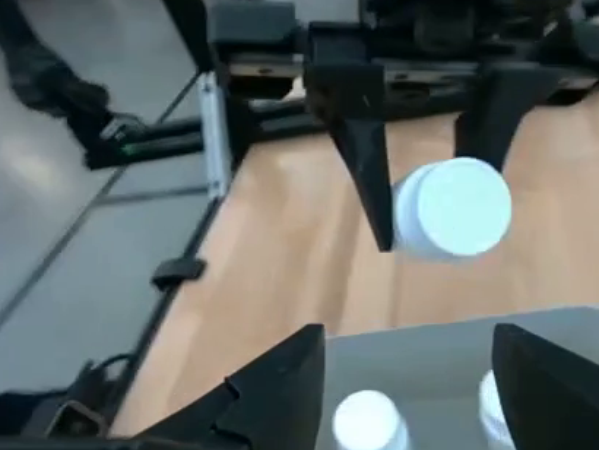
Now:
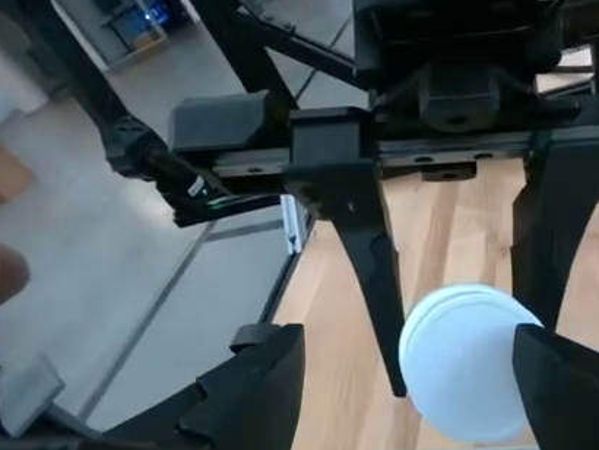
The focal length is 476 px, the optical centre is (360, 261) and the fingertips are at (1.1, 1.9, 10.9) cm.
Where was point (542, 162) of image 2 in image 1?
[489, 83]
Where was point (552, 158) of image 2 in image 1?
[498, 79]
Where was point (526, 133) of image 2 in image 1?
[475, 64]
